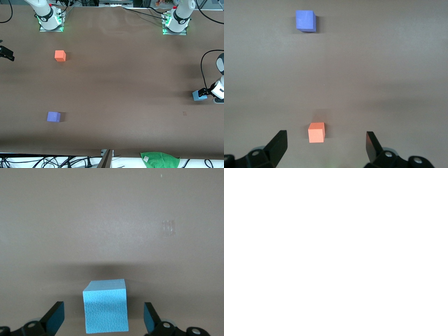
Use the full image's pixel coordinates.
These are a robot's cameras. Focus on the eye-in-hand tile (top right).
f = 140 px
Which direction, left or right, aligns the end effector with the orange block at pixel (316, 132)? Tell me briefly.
From what I can see, left.

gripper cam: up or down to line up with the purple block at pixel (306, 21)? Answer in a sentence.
I'd say up.

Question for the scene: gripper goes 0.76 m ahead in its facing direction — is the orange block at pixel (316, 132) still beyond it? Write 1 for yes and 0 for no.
0

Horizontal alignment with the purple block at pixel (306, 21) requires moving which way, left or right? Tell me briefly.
Confirmed: left.

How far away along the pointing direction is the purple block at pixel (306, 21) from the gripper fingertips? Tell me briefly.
About 0.338 m, forward only.

